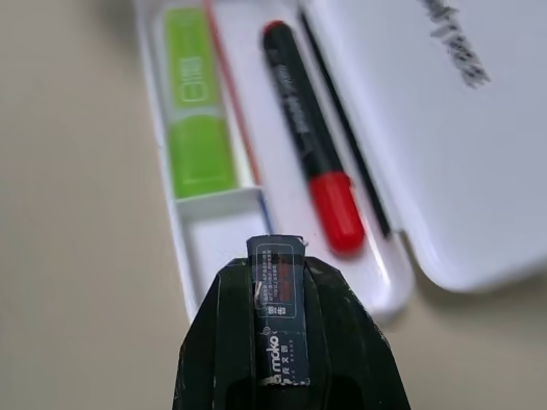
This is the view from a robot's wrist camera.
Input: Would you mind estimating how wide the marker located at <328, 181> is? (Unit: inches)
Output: Around 0.6 inches
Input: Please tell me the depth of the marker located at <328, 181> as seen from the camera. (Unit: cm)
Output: Around 17.0 centimeters
